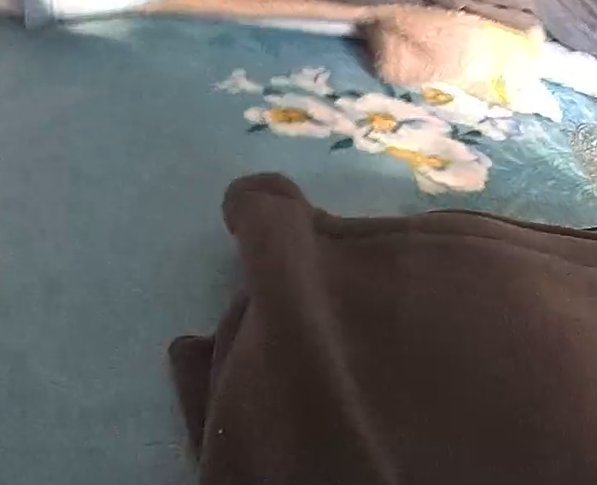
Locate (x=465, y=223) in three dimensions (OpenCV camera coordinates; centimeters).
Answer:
(8.6, -1.2, 26.5)

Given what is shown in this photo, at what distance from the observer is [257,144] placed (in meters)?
0.34

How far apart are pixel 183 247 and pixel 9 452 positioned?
136 millimetres

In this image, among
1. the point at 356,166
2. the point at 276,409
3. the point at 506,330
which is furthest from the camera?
the point at 356,166

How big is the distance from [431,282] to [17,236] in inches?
8.52

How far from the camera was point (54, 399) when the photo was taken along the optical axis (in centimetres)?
20.4

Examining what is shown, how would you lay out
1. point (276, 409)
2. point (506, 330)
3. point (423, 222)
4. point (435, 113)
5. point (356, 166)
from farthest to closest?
point (435, 113) > point (356, 166) > point (423, 222) > point (506, 330) > point (276, 409)

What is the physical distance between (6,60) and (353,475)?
402 mm

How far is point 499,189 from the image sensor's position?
1.231ft

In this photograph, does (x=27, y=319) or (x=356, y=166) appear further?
(x=356, y=166)

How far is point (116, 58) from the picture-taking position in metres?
0.38

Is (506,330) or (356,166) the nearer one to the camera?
(506,330)

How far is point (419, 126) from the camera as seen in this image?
40.5cm

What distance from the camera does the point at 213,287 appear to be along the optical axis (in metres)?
0.26

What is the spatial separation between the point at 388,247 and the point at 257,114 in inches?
6.81

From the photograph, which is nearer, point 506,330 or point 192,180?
point 506,330

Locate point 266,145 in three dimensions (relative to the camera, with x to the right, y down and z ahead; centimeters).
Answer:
(-2.2, -6.5, 34.7)

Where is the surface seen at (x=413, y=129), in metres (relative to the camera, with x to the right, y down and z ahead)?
(0.087, -0.091, 0.400)

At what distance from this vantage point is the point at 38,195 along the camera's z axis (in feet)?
0.92

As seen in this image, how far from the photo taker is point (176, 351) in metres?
0.22

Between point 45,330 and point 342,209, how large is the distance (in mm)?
184

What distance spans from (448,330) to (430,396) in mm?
34

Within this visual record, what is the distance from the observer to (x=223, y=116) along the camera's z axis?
35.8 cm
